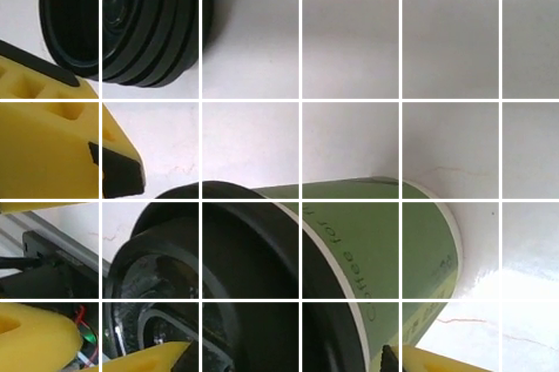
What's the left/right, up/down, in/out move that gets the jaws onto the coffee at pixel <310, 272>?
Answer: 0.4 cm right, 1.2 cm up and 1.6 cm forward
